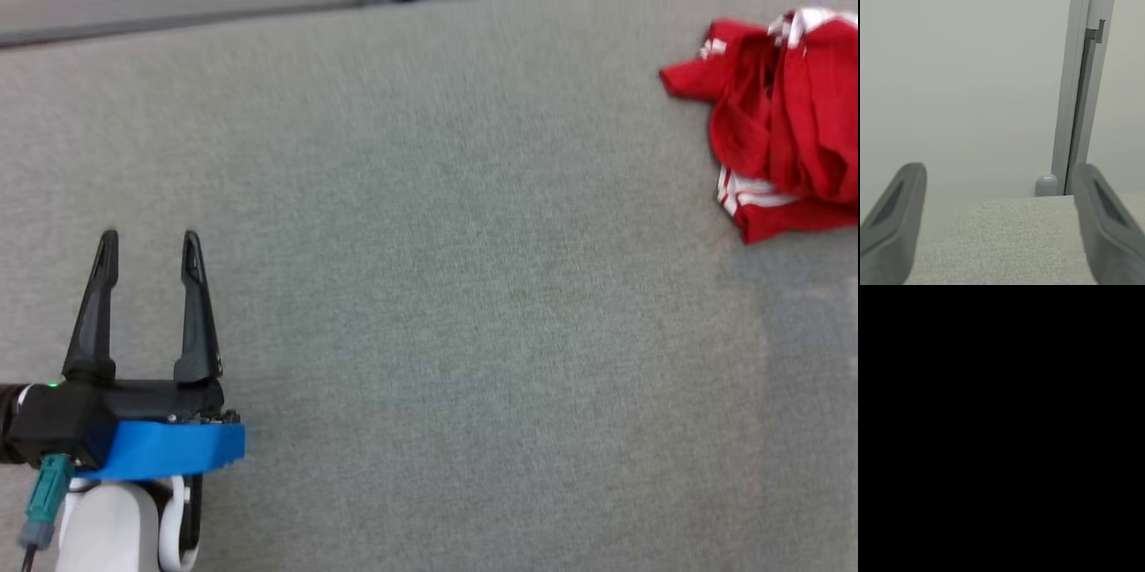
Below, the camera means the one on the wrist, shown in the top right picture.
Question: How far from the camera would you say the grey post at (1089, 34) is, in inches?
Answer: About 24 inches.

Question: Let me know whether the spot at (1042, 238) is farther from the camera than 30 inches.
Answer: No.

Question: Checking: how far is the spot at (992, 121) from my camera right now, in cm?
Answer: That's 62 centimeters.

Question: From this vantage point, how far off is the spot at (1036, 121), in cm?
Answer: It's about 63 centimeters away.

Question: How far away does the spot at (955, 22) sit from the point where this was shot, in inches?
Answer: It's 22 inches away.

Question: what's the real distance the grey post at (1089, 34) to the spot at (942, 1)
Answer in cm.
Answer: About 23 centimeters.

